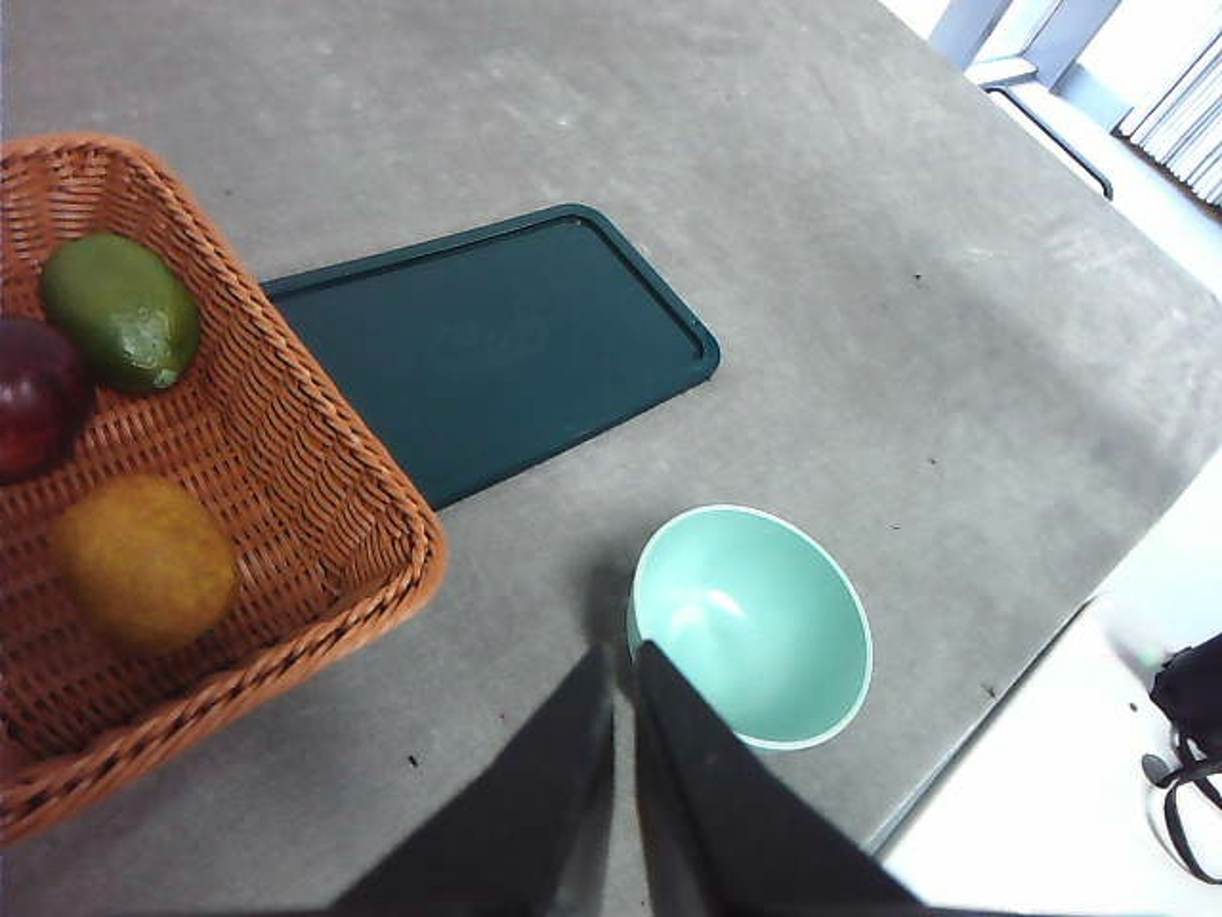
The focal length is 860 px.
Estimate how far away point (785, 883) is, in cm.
6.9
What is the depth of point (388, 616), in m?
0.333
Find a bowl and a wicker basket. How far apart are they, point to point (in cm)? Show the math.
Bowl: pixel (739, 597), depth ≈ 45.4 cm
Wicker basket: pixel (340, 545), depth ≈ 38.2 cm
Gap in the image plane ≈ 18.8 cm
Depth gap = 45.4 − 38.2 = 7.2 cm
Distance = √(gap in the image plane² + depth gap²) = √(18.8² + 7.2²) = 20.1 cm
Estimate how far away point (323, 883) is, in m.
0.329
